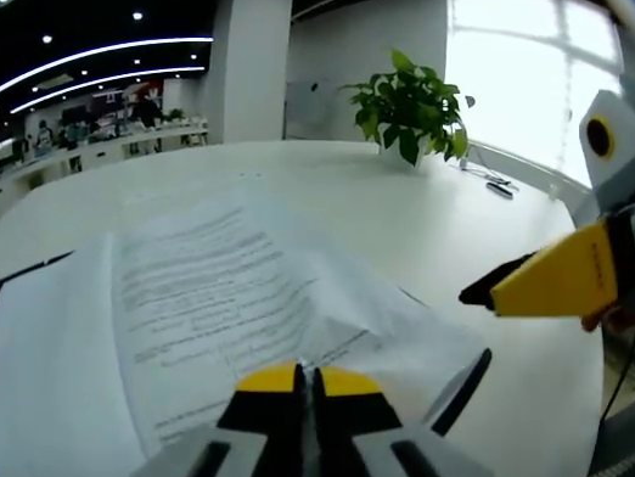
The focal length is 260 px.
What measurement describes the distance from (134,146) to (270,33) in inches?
116.11

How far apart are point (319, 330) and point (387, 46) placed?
9.988 feet

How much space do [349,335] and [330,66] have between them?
3446mm

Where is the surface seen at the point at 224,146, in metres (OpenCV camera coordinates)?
(-0.338, -0.341, 0.855)

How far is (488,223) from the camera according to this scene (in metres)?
0.381

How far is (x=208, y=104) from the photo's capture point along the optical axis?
2.547 metres

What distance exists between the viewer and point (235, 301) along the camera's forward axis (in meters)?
0.159

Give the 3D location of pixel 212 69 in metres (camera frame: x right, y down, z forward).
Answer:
(-1.206, -1.997, 2.342)

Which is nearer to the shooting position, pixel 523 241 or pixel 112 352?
pixel 112 352

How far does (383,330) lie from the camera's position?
144 millimetres

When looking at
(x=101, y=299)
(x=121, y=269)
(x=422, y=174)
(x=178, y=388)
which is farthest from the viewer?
(x=422, y=174)

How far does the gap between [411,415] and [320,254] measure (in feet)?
0.500

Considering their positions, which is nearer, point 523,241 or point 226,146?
point 523,241

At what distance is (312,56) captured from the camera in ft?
9.544

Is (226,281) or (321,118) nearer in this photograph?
(226,281)

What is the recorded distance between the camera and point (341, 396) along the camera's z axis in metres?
0.081

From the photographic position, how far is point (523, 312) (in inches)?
2.94

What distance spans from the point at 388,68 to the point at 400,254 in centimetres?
278.4

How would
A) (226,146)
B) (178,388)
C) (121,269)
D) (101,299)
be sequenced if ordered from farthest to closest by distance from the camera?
(226,146) > (121,269) > (101,299) > (178,388)

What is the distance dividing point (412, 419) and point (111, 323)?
18.4cm

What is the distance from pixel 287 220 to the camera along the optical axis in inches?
11.41

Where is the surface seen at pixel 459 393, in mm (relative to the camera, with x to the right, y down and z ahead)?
(83, 88, 111)

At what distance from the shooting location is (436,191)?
0.511 m
